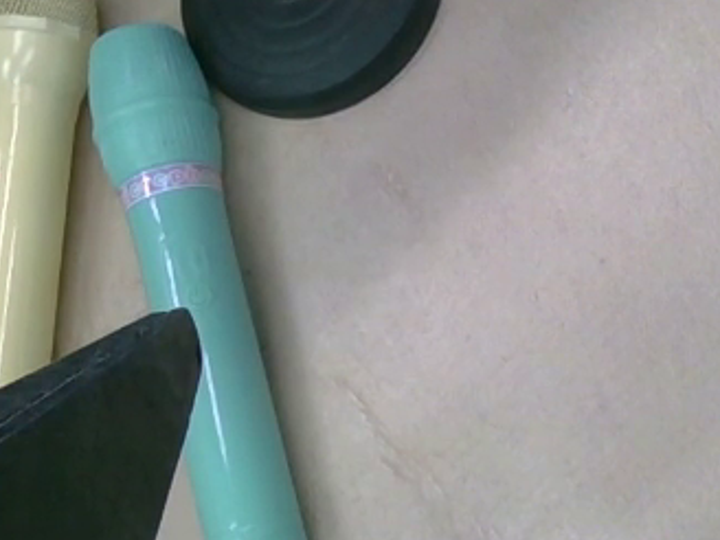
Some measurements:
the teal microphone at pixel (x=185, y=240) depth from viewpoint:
13.8 in
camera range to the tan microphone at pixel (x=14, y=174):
15.2 in
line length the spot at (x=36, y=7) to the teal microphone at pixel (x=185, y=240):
4.7 in
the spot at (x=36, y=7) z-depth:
15.2 in
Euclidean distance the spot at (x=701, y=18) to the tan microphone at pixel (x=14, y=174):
10.4 in
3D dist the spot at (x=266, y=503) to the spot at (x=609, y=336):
5.0 in
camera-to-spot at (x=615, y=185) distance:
12.6 in
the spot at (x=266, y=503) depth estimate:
13.0 in
